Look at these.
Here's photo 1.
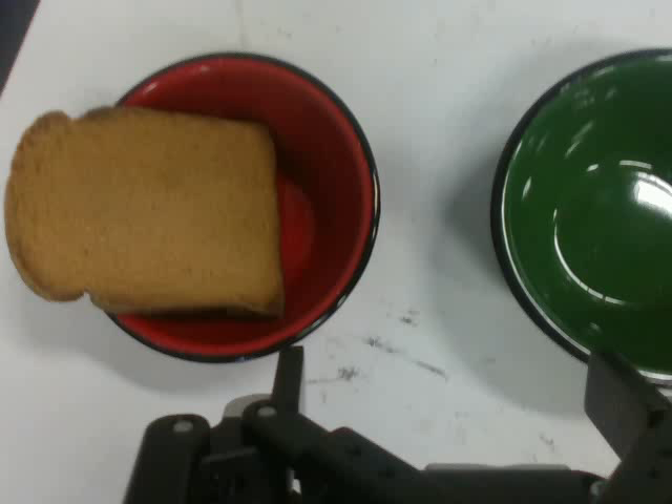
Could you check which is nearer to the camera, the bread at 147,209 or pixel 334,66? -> the bread at 147,209
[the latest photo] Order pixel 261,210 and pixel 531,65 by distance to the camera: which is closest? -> pixel 261,210
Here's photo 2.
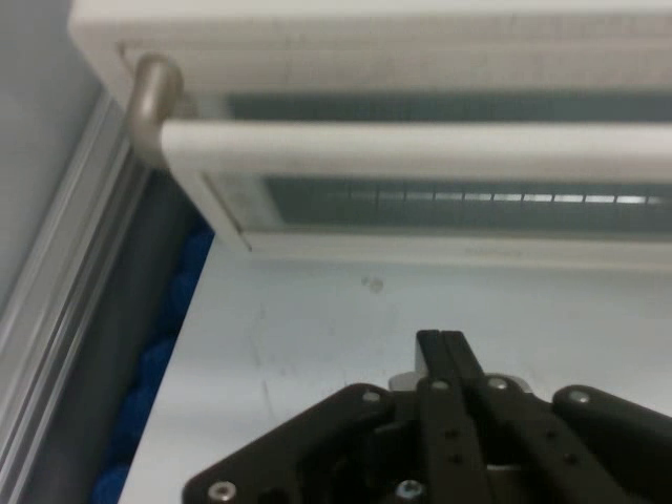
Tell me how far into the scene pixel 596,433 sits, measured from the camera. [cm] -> 13.1 cm
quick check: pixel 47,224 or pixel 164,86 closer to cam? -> pixel 164,86
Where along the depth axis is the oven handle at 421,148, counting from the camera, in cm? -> 26.5 cm
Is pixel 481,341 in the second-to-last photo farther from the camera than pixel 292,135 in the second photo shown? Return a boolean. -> true
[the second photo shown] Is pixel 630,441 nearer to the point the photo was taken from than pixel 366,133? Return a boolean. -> true
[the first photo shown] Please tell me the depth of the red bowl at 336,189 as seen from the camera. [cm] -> 33.7 cm
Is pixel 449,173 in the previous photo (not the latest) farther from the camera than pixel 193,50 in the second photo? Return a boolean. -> true
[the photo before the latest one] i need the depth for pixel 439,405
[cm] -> 35.7 cm
